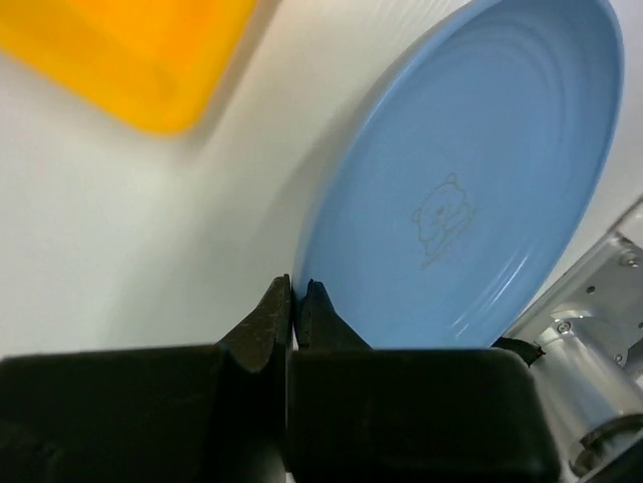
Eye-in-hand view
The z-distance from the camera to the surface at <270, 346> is 8.4cm.
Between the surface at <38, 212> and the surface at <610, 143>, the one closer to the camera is the surface at <610, 143>.
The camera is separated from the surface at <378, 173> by 14.9cm.
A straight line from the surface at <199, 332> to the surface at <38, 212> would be 12.9cm long.
